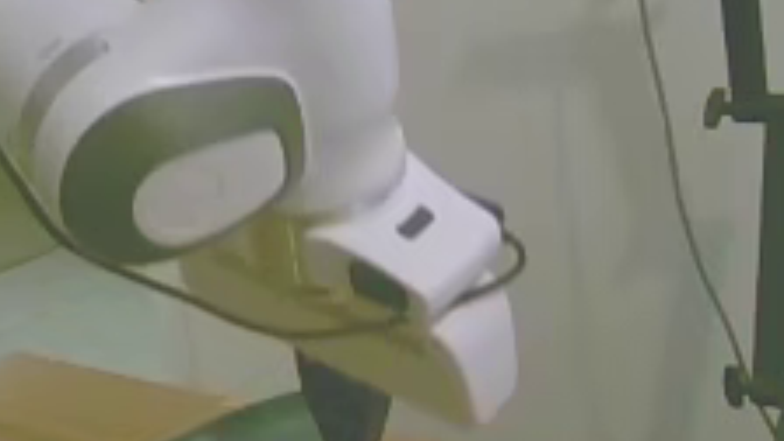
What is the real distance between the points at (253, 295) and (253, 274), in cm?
1.6
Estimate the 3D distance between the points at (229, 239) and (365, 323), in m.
0.088
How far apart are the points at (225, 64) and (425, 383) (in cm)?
20.6
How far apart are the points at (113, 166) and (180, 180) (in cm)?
2.9
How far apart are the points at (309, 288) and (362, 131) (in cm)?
9.9
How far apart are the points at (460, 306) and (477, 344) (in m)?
0.020
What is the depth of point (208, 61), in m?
0.558
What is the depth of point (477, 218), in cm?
63.9
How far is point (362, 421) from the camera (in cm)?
74.3
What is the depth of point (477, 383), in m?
0.643
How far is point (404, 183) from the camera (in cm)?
64.5
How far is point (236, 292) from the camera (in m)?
0.742
